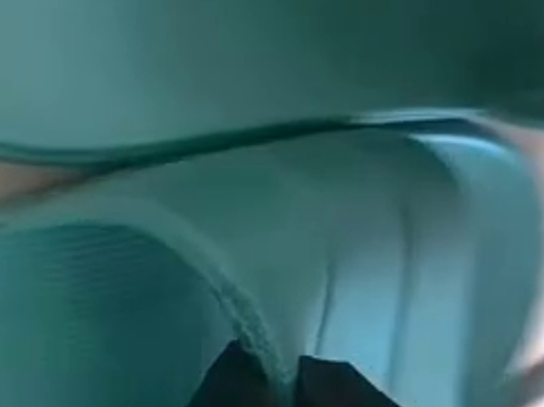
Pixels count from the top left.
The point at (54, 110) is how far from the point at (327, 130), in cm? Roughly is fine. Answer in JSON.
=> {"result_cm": 6}
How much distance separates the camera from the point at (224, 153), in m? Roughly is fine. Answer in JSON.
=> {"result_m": 0.15}
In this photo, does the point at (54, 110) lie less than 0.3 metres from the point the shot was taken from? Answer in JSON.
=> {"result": true}
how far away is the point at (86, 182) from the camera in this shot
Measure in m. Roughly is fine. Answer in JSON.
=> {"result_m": 0.14}
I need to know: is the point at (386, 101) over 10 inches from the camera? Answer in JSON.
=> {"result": false}
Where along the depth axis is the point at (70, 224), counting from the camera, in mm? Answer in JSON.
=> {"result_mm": 129}
